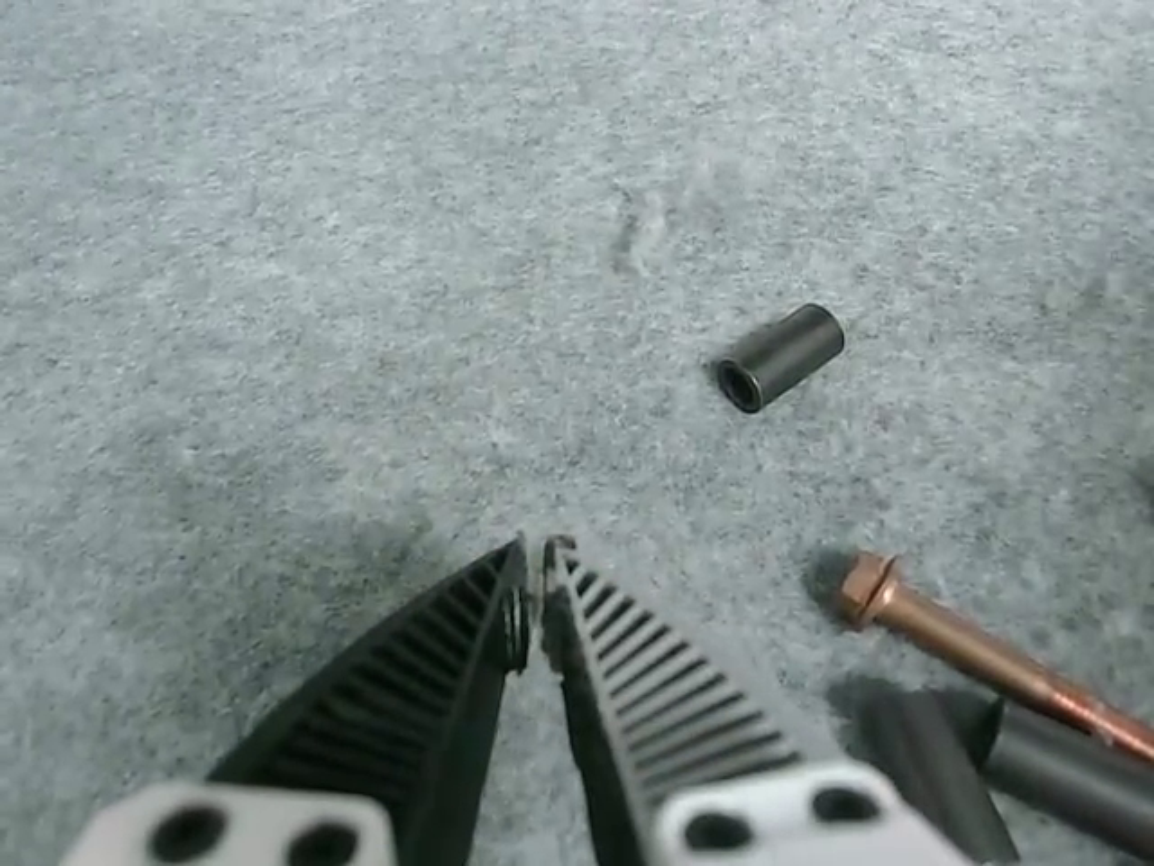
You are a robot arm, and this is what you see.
Which is closer to where the photo was taken from, the lone sleeve at x=778, y=356 or the bolt at x=974, y=654?
Answer:
the bolt
What is the longest measurement of the lone sleeve at x=778, y=356, in millimetres?
Answer:
38 mm
Does a 30 mm opening suffice to grasp the lone sleeve at x=778, y=356 across its width? Yes or no?
Answer:
yes
